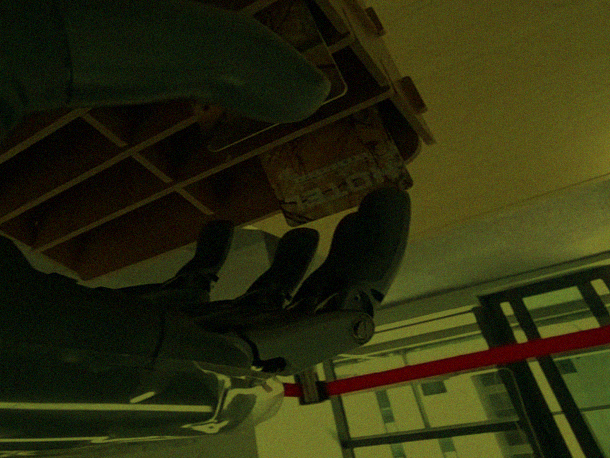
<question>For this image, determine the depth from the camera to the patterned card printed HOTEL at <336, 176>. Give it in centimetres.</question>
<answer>Depth: 20.8 centimetres.</answer>
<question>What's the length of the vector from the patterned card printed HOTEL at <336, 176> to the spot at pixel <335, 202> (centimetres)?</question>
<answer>Somewhere around 1.3 centimetres.</answer>
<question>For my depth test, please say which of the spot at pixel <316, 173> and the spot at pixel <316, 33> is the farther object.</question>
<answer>It's the spot at pixel <316, 173>.</answer>
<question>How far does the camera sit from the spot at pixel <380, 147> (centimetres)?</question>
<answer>Around 20.0 centimetres.</answer>
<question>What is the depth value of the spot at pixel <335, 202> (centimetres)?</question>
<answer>About 21.0 centimetres from the camera.</answer>
